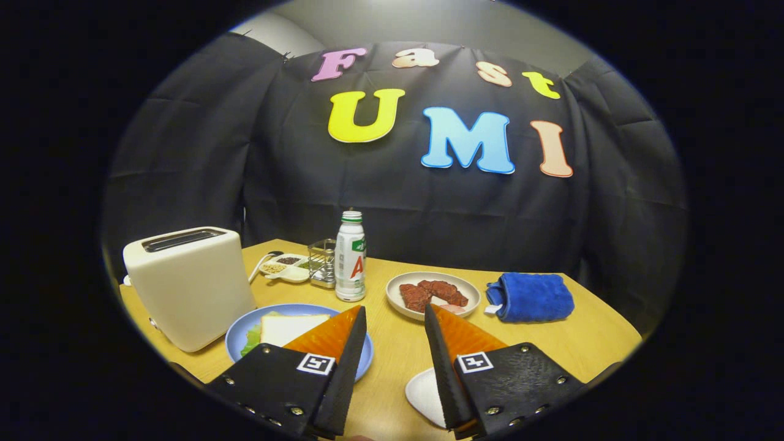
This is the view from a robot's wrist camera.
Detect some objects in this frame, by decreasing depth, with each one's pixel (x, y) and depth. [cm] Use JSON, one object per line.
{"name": "colorful foam letter", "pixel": [341, 126], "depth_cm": 69.4}
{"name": "colorful foam letter", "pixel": [487, 132], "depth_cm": 62.8}
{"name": "colorful foam letter", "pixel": [554, 163], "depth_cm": 59.9}
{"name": "white dish", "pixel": [292, 273], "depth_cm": 45.4}
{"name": "red meat piece", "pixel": [444, 290], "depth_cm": 44.6}
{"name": "metal wire rack", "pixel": [321, 266], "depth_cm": 44.2}
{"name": "white bowl", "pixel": [393, 293], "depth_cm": 43.4}
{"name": "red meat piece", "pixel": [416, 298], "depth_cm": 39.6}
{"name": "white bottle", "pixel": [350, 247], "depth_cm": 37.2}
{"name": "blue towel", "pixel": [524, 297], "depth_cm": 32.1}
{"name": "white bread slice", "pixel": [278, 331], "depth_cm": 17.9}

